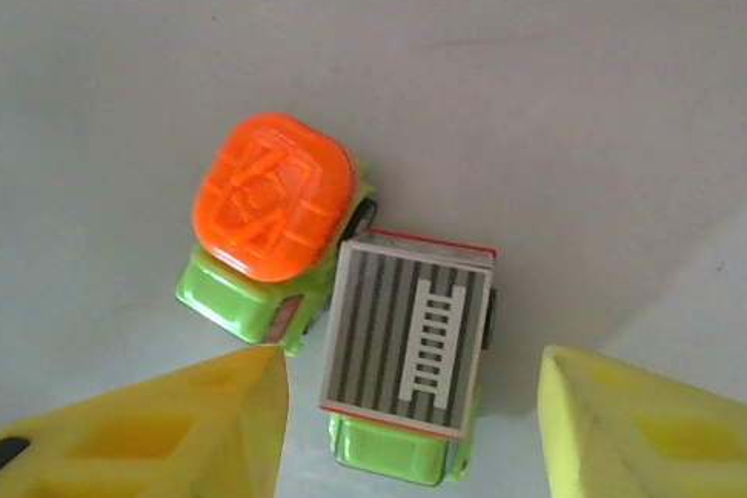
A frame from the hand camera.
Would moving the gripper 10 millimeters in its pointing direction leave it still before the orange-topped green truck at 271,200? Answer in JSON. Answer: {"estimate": true}
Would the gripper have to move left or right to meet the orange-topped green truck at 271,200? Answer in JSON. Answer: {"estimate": "left"}
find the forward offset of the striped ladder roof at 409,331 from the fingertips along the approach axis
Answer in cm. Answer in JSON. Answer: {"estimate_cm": 0.7}
